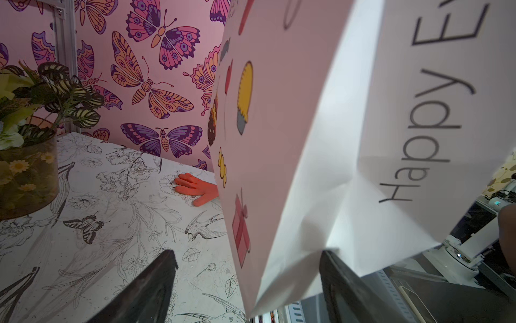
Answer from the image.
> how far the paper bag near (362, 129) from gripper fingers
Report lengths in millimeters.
Close to 79 millimeters.
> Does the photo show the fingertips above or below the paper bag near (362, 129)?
The fingertips appear below the paper bag near (362, 129) in the photo.
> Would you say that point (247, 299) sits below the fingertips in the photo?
Yes.
